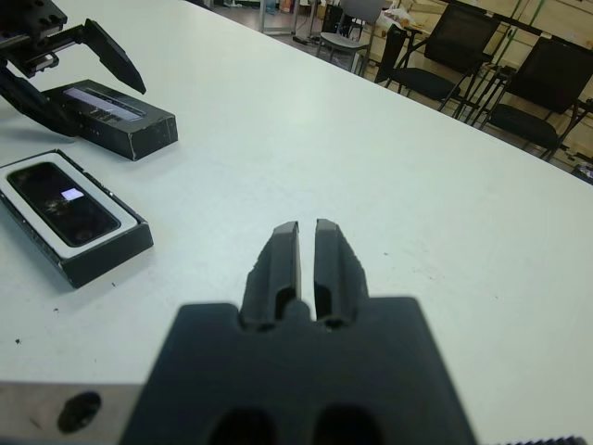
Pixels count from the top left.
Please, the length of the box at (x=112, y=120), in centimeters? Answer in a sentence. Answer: Along its longest axis, the box at (x=112, y=120) measures 11.6 centimeters.
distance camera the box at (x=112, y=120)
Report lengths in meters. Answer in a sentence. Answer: The box at (x=112, y=120) lies at roughly 0.229 meters from the camera.
